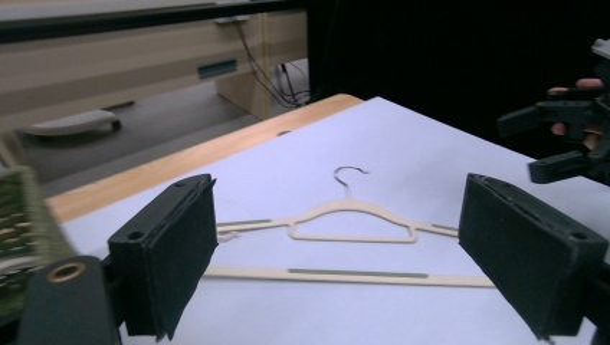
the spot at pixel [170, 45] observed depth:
135.6 centimeters
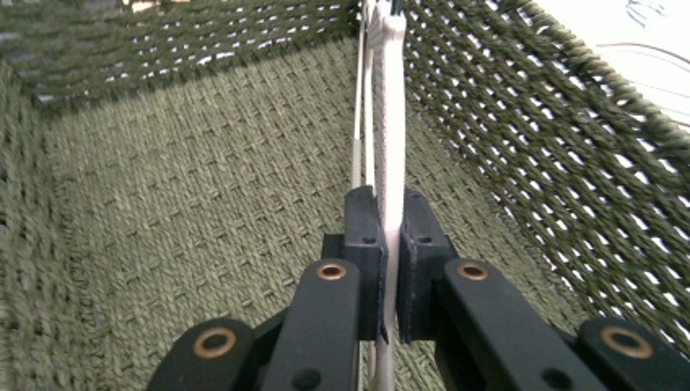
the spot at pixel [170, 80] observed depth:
26.4 centimeters
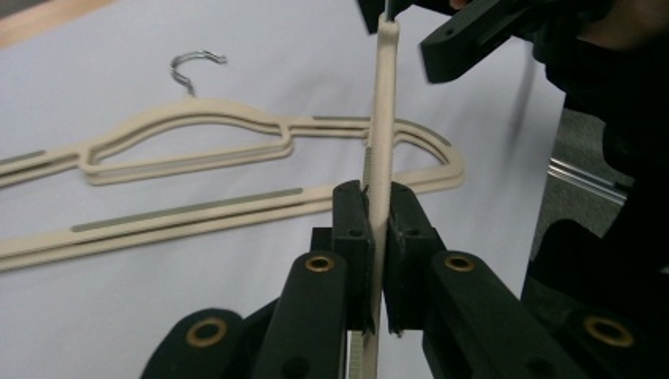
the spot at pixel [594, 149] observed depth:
122.3 centimeters
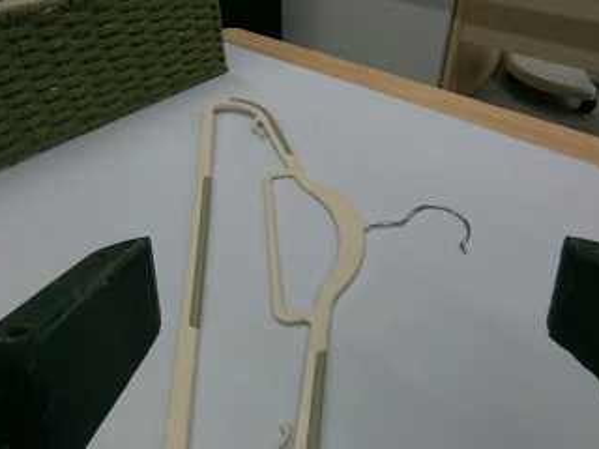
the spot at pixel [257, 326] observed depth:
24.8 centimeters
